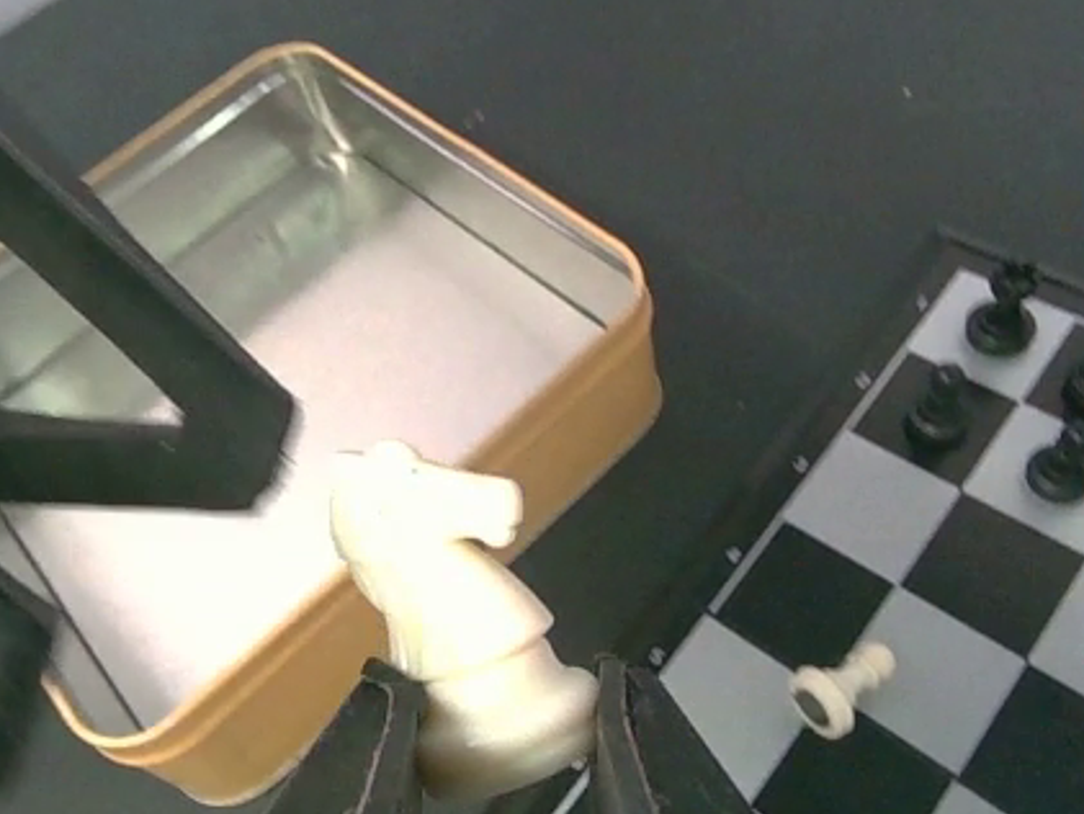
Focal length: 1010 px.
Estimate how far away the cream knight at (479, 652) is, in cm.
8.3
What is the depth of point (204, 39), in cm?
46.8
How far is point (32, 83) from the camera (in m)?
0.481
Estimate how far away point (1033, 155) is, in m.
0.326
